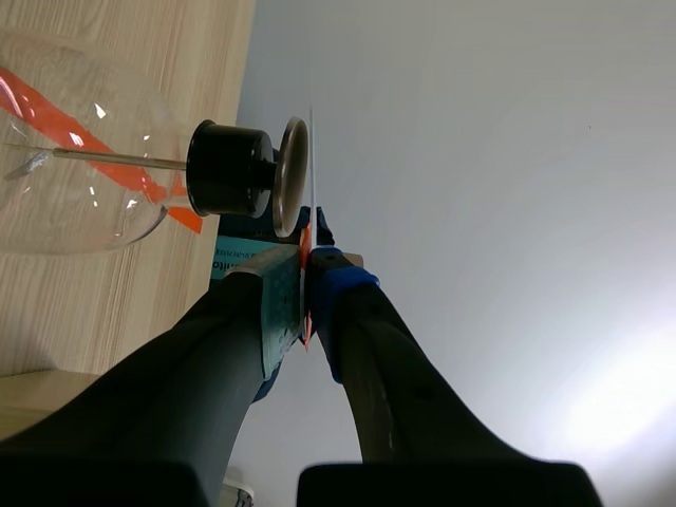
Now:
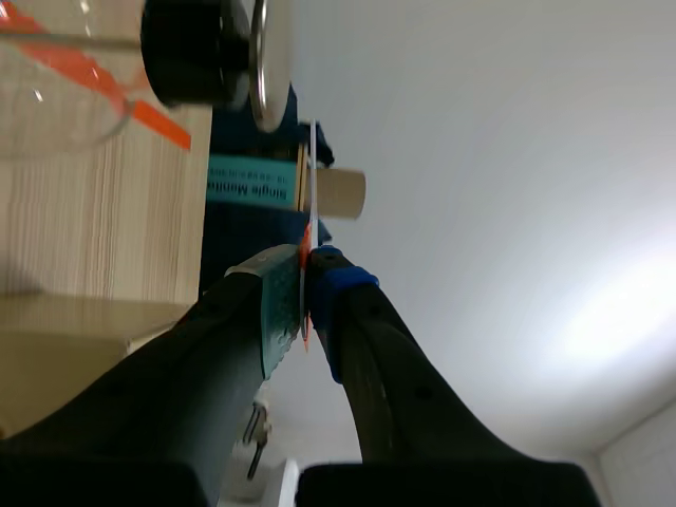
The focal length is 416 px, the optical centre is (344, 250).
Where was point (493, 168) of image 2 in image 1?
[486, 253]
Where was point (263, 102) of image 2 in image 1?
[282, 213]
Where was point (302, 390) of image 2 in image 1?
[290, 478]
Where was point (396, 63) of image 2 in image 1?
[393, 155]
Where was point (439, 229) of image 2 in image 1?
[435, 311]
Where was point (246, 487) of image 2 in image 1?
out of view
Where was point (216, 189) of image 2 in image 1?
[219, 268]
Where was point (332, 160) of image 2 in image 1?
[332, 242]
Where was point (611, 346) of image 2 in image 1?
[614, 437]
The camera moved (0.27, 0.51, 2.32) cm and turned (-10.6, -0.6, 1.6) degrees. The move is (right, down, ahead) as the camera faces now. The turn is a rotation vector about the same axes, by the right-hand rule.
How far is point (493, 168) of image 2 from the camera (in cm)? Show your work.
In image 1: (486, 253)
Lens distortion: small
Corrected for the turn = (486, 253) rotated by (10.6, 0.6, -1.6) degrees = (492, 171)
Disparity in y = 171 − 168 = 3 px, too small to triangulate
Depth ≈ 111.9 cm
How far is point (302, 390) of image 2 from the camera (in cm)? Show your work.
In image 1: (290, 478)
Lens distortion: small
Corrected for the turn = (290, 478) rotated by (10.6, 0.6, -1.6) degrees = (303, 387)
Disparity in y = 387 − 390 = -3 px, too small to triangulate
Depth ≈ 201.0 cm
